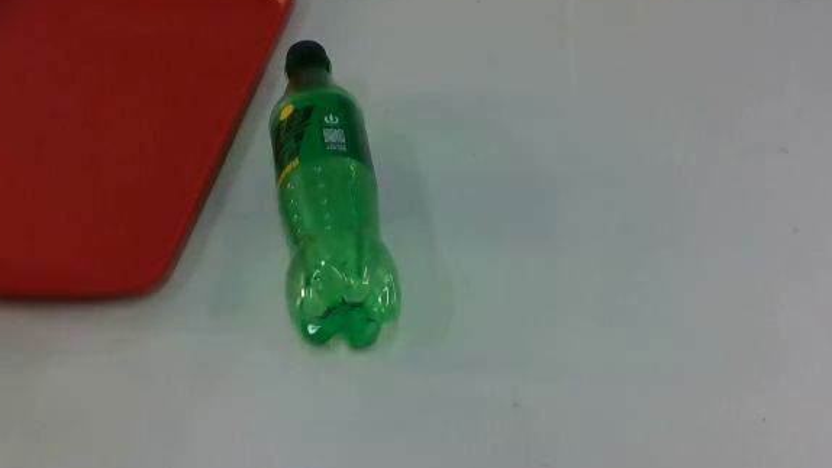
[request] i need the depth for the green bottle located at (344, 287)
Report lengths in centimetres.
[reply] 45.8 cm
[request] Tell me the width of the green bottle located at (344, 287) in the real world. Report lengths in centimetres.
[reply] 5.6 cm
